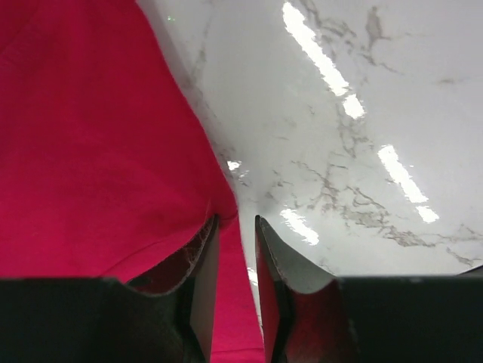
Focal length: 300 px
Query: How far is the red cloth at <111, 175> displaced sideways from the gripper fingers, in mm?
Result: Something like 58 mm left.
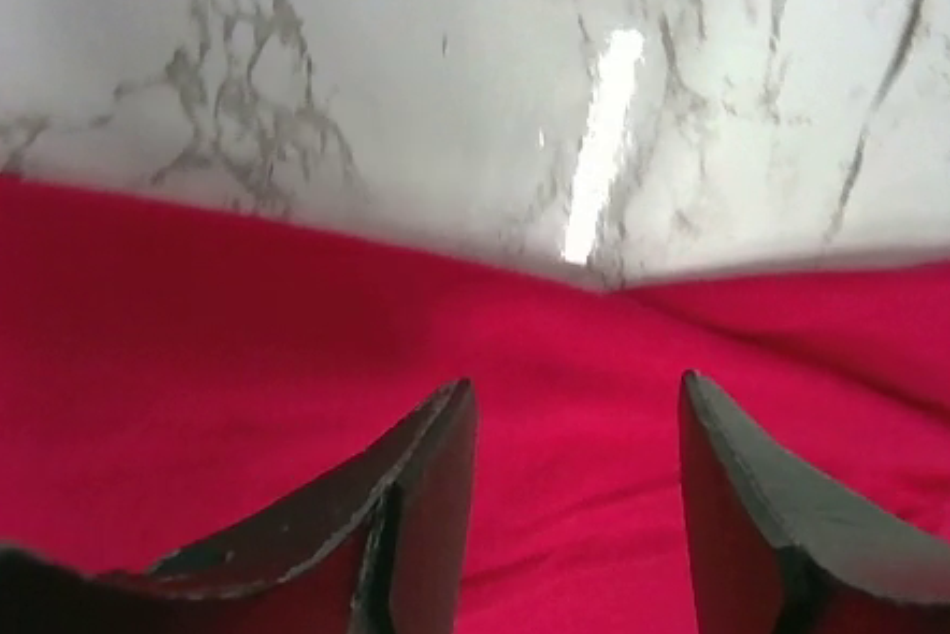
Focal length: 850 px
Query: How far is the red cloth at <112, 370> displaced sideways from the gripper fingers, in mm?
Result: Something like 77 mm left.
